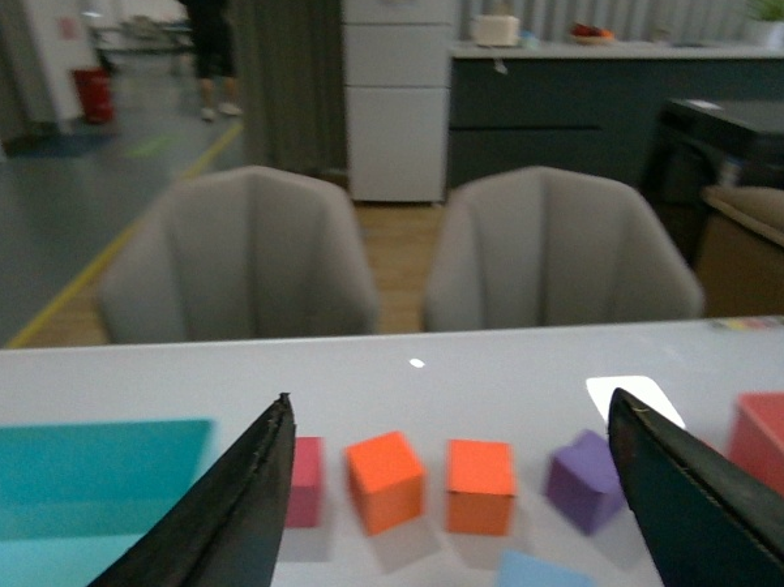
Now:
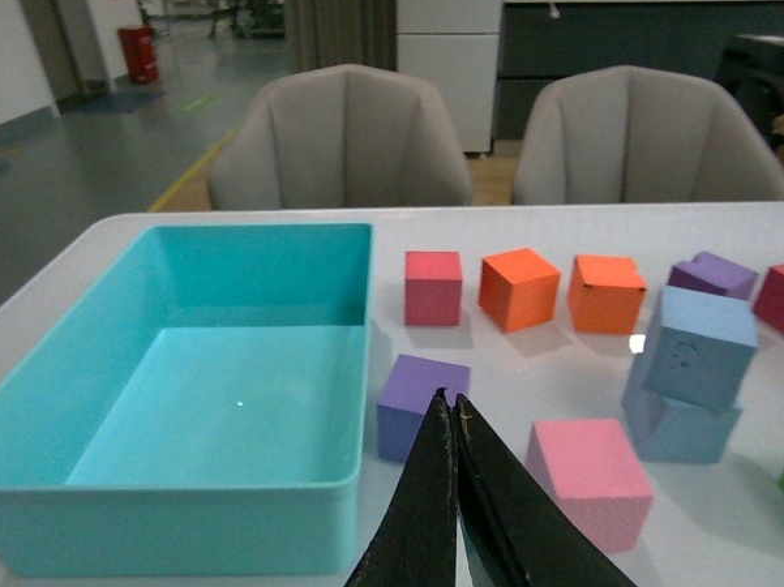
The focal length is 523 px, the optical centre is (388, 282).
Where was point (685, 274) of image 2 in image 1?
[563, 468]
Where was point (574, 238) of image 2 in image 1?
[472, 380]
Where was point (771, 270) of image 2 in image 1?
hidden
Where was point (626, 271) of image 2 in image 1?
[498, 467]
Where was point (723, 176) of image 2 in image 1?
[638, 286]
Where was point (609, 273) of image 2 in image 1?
[478, 472]
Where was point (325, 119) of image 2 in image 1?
[229, 225]
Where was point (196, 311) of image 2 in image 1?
[26, 509]
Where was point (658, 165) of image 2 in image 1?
[575, 270]
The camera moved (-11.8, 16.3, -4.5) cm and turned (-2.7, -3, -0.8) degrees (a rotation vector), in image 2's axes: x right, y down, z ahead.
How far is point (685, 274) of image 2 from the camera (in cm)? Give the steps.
Match in image 1: (563, 468)
Lens distortion: small
With the camera's turn undone = (563, 468) rotated by (2.7, 3, 0.8) degrees = (589, 446)
Shift in y = 446 − 274 = 172 px
Pixels from centre = 446 − 282 = 164 px
Depth = (focal length × move down − pixels from centre × move ahead) / shift = (523 × 16.3 − 164 × (-4.5)) / 172 = (8524.9 − (-738)) / 172 = 9262.9 / 172 = 53.9 cm
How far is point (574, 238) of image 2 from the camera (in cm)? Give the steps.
Match in image 1: (472, 380)
Lens distortion: small
With the camera's turn undone = (472, 380) rotated by (2.7, 3, 0.8) degrees = (498, 357)
Shift in y = 357 − 238 = 119 px
Pixels from centre = 357 − 282 = 75 px
Depth = (focal length × move down − pixels from centre × move ahead) / shift = (523 × 16.3 − 75 × (-4.5)) / 119 = (8524.9 − (-337.5)) / 119 = 8862.4 / 119 = 74.5 cm
